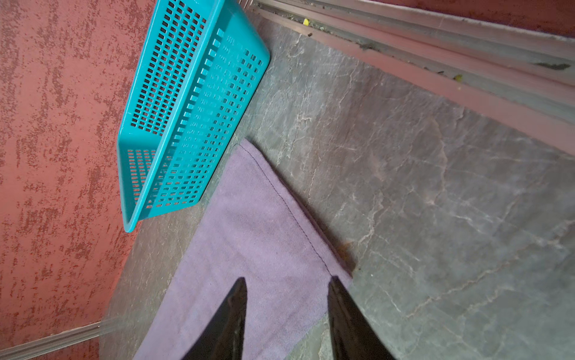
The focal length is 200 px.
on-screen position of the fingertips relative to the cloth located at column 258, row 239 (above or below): below
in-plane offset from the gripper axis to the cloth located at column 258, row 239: left: 3.5 cm, then down: 9.9 cm
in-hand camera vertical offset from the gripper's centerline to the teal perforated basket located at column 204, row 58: up: 9.7 cm
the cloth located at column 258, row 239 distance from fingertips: 17.5 cm
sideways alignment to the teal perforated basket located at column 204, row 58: left: 8.8 cm
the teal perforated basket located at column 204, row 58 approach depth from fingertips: 18.5 cm
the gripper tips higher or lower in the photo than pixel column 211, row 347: higher
